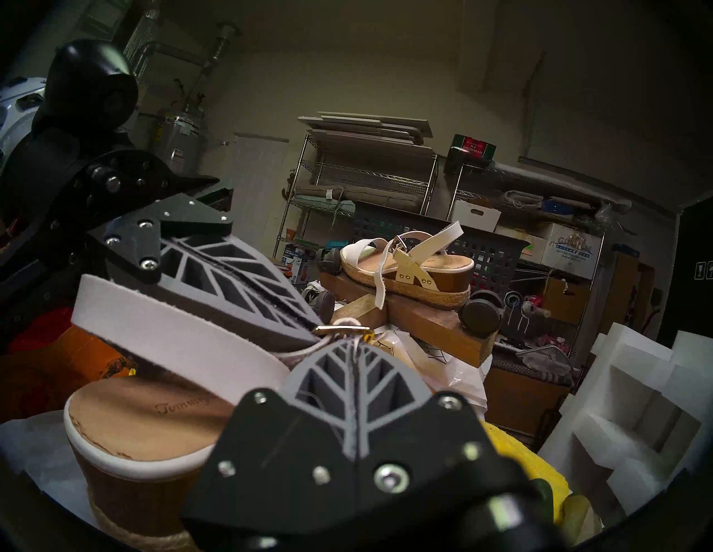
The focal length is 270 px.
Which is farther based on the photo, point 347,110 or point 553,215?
point 347,110

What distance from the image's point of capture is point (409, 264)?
0.356m

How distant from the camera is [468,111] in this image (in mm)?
2372

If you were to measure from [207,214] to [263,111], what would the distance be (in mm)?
3555

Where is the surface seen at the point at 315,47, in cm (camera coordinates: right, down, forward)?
(-43.4, -257.4, 281.8)

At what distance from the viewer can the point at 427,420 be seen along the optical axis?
0.221 ft

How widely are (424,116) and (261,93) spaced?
6.514 feet

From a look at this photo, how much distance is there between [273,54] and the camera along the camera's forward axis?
299.7 cm

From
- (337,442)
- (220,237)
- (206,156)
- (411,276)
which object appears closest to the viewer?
(337,442)

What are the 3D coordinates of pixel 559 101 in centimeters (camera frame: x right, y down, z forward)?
(189.5, -153.7, 207.1)

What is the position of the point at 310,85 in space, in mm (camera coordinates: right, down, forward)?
(-480, -2059, 2849)

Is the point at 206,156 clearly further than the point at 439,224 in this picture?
Yes

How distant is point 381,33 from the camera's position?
240.2cm

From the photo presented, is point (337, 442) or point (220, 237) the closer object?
point (337, 442)

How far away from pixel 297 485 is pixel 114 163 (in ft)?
0.544

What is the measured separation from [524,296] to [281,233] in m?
2.232

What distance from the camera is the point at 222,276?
0.415ft

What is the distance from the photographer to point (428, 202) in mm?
2305

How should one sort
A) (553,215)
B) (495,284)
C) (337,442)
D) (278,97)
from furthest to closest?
(278,97) → (553,215) → (495,284) → (337,442)

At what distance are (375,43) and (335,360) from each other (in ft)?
11.254

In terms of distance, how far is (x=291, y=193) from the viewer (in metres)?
2.821

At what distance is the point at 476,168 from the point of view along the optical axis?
205.1 cm

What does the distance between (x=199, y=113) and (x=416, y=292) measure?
4.027m
